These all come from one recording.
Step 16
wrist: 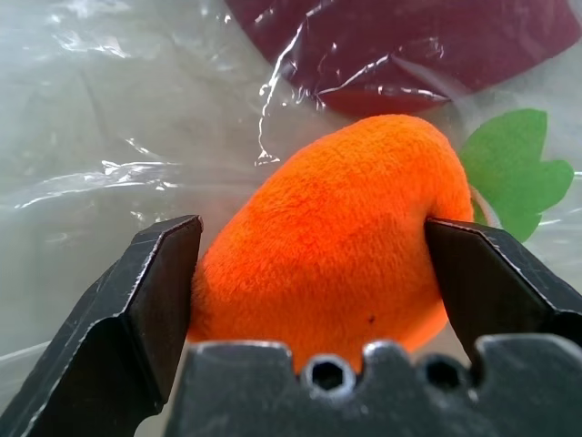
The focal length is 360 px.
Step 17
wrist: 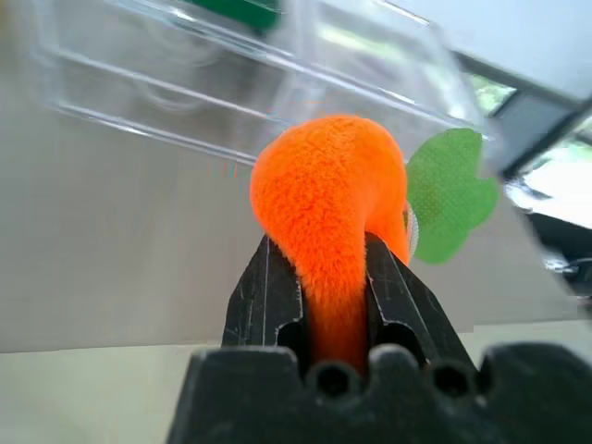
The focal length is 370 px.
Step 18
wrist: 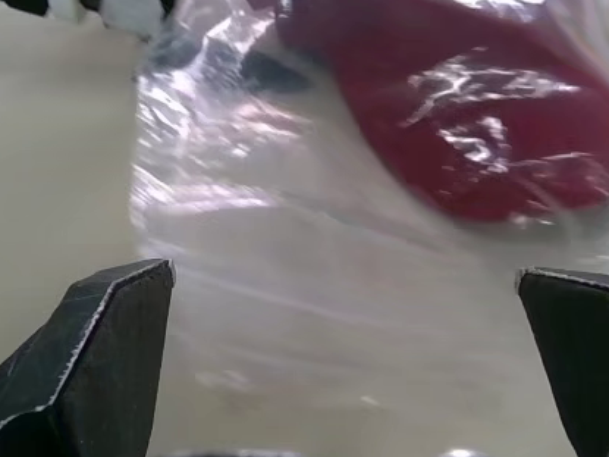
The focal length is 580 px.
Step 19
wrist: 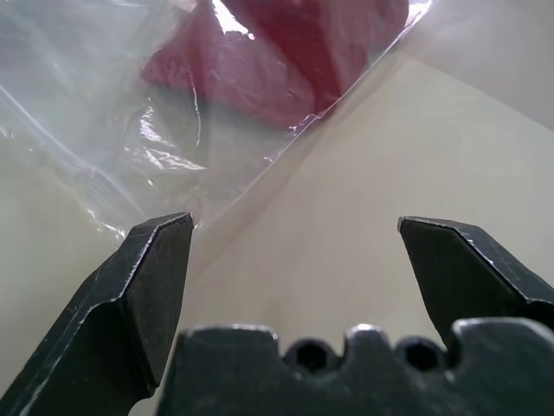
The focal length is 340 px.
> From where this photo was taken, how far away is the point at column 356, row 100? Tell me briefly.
Looks like 0.225m.
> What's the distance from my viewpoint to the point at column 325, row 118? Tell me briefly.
0.218m, roughly.
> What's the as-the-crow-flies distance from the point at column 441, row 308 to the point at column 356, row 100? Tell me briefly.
0.173m
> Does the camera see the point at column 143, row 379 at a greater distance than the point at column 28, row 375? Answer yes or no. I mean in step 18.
yes
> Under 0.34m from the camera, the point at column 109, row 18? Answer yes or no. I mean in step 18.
yes
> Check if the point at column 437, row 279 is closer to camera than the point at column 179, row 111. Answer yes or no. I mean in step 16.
yes
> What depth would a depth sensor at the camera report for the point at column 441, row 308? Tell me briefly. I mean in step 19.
The camera is 0.081m from the point at column 441, row 308.
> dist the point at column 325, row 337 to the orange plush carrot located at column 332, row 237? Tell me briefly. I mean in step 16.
approx 0.024m
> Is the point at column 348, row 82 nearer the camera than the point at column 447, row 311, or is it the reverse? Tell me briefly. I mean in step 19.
The point at column 447, row 311 is nearer.
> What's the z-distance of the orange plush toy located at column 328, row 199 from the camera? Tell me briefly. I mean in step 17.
Approximately 0.073m.
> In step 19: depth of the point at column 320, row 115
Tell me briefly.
It's roughly 0.218m from the lens.
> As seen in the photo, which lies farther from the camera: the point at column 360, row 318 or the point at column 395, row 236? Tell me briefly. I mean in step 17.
The point at column 395, row 236 is the farther one.
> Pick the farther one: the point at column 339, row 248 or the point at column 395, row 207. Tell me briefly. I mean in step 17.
Looks like the point at column 395, row 207.
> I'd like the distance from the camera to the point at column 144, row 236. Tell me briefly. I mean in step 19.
The depth is 0.074m.
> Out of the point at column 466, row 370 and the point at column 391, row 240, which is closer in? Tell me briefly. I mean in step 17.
That would be the point at column 466, row 370.
